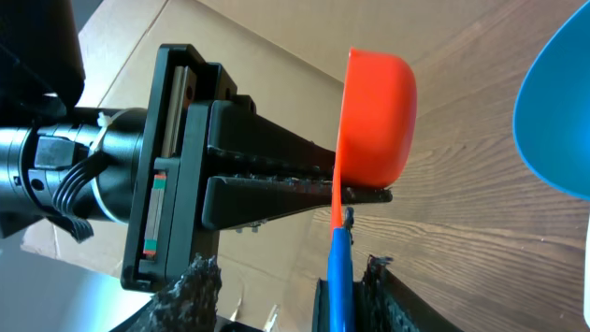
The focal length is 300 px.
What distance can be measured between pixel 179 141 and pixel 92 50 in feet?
2.846

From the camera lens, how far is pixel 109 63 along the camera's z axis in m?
0.793

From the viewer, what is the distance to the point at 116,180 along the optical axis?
4.89 inches

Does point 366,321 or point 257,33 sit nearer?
point 366,321

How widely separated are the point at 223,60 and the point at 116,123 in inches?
31.24

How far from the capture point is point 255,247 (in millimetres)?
901

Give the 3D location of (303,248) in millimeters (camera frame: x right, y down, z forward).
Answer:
(24, 239, 886)

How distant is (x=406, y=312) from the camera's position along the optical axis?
0.063 m

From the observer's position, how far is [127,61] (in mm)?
801

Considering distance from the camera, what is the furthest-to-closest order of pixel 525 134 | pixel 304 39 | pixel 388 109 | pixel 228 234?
pixel 228 234 > pixel 304 39 > pixel 525 134 > pixel 388 109

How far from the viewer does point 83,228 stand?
0.525 feet

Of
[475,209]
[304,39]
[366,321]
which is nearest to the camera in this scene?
[366,321]

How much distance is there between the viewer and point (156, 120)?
0.392ft

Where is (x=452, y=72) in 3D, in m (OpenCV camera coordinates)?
(0.277, -0.165, 0.533)

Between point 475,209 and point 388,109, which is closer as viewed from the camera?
point 388,109

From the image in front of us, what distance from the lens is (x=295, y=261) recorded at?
90.9 cm

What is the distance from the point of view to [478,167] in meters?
0.388

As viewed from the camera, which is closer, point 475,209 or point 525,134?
point 525,134

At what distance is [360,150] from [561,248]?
26.8 cm

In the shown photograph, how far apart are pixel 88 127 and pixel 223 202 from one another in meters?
0.072

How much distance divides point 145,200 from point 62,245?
2.678ft

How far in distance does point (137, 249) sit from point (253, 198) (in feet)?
0.152

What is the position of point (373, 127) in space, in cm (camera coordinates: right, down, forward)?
(2.8, -1.4, 10.9)
